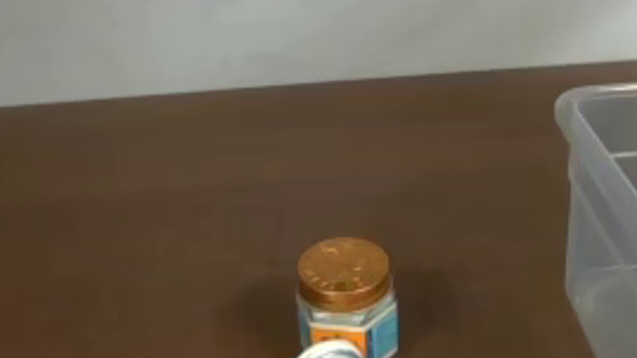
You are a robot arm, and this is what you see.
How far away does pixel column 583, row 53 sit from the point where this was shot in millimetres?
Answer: 623mm from the camera.
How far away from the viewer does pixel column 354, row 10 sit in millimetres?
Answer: 604mm.
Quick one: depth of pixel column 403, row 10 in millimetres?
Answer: Roughly 604mm from the viewpoint.
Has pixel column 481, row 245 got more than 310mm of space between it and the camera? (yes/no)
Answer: Yes.
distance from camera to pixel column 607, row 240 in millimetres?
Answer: Somewhere near 274mm.
